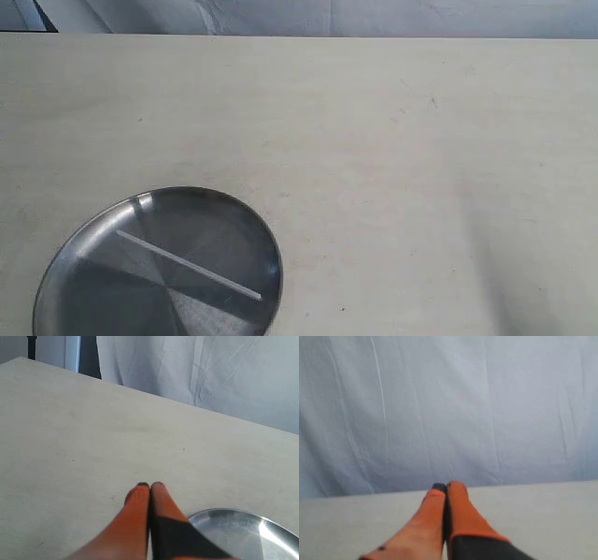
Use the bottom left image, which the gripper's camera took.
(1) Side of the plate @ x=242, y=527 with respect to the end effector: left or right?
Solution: Right
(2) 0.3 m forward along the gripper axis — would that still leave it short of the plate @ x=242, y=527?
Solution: No
